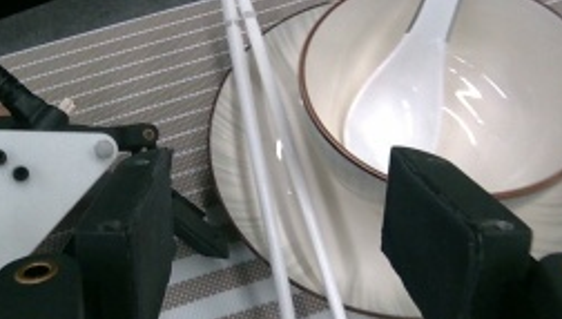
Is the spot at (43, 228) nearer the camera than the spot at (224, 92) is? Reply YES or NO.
YES

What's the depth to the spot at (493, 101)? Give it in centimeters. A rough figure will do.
24 centimetres

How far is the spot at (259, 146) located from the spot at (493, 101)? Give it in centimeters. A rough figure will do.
11 centimetres

